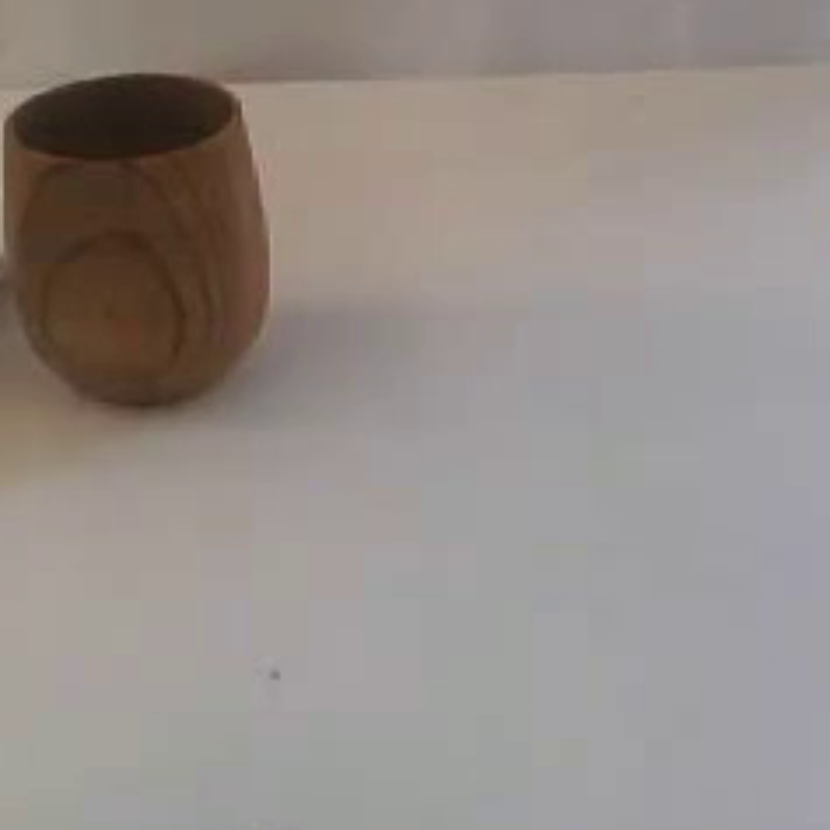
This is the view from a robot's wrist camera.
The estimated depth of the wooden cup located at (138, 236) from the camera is 44.2 centimeters.
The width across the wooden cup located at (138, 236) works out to 7.1 centimeters.
